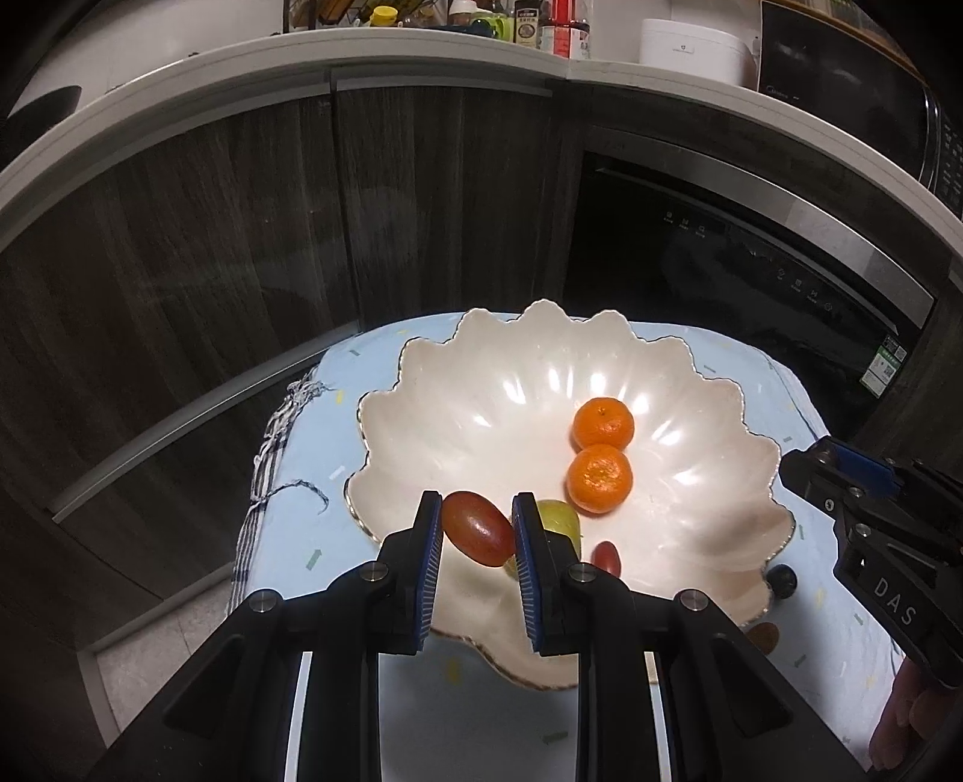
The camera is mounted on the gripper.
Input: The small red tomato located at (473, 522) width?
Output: 1.8 cm wide.
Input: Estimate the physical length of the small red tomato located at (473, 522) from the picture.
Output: I'd put the small red tomato located at (473, 522) at 2.8 cm.
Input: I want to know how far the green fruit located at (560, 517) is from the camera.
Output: It's about 18.5 cm away.
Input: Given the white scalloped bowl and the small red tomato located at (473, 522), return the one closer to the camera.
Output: The small red tomato is in front.
